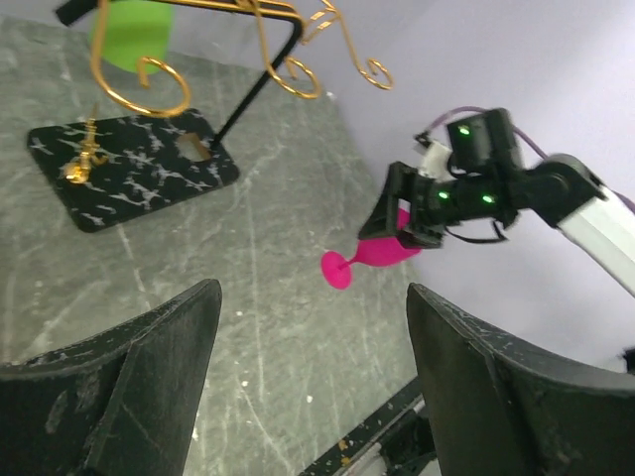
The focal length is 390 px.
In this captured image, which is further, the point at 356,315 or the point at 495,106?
the point at 495,106

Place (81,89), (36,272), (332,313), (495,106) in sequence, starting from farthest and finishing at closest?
1. (495,106)
2. (332,313)
3. (81,89)
4. (36,272)

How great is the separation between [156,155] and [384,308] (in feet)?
1.59

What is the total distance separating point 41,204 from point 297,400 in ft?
1.33

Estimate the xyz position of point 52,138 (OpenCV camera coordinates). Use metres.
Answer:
(-0.317, -0.123, 0.461)

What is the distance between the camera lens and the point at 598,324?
712mm

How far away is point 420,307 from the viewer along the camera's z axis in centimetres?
12.7

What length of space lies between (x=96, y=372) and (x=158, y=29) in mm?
470

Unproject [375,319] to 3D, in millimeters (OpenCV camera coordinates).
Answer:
(110, 148, 724)

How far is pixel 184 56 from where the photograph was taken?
700 millimetres

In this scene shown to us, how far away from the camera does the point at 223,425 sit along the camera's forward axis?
46.4 cm

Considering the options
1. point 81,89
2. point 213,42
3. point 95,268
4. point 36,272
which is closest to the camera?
point 36,272

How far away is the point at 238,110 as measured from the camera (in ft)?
1.87

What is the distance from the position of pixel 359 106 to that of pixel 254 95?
491 millimetres

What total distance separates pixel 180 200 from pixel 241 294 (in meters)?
0.16

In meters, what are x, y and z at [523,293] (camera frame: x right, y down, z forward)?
(0.423, 0.107, 0.789)

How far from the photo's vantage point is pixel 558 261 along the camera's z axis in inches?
29.10

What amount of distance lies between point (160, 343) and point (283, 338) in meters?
0.49

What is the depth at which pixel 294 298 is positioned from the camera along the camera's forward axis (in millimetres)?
620

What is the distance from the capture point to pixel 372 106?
3.131 ft

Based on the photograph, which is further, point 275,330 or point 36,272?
point 275,330

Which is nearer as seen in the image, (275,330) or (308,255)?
(275,330)

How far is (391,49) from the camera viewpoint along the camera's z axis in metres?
0.90
